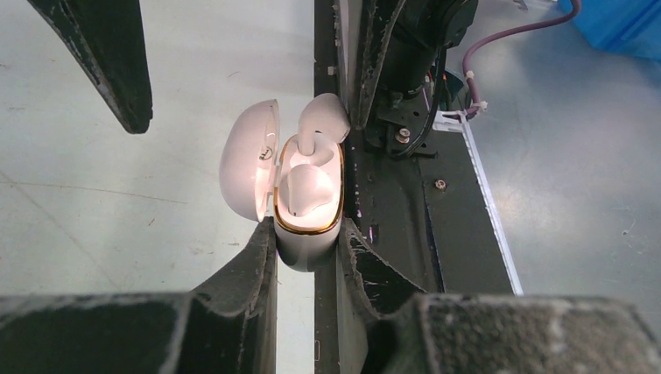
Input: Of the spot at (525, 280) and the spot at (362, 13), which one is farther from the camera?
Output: the spot at (525, 280)
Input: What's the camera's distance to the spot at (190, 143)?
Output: 29.8 centimetres
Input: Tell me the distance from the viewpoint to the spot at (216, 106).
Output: 32.6 centimetres
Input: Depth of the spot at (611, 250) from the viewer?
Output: 34.1 centimetres
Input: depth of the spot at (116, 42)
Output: 11.1 centimetres
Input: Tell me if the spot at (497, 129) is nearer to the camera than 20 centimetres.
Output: no
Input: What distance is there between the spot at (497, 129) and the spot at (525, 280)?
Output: 17.0 centimetres
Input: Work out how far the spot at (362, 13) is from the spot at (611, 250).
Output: 35.5 centimetres
